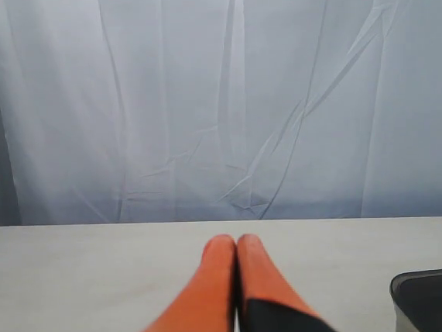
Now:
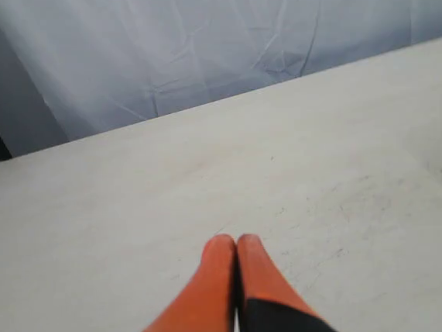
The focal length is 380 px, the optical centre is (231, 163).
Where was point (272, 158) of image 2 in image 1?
hidden
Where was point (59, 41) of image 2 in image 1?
[50, 132]
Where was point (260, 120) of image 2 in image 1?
hidden
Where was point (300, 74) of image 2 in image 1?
[262, 216]
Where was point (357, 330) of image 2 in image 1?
out of view
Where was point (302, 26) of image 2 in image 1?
[272, 176]
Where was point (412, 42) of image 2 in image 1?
[362, 213]
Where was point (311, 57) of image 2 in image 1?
[274, 203]
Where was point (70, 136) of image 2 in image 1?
[24, 219]
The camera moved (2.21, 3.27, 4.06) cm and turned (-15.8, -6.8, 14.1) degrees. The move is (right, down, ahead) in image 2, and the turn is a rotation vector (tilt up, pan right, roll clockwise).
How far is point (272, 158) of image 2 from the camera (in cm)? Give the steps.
Match in image 1: hidden, so can't triangulate
Estimated depth ~ 48.6 cm
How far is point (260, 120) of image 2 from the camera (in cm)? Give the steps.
Match in image 1: hidden, so can't triangulate
Estimated depth ~ 58.0 cm
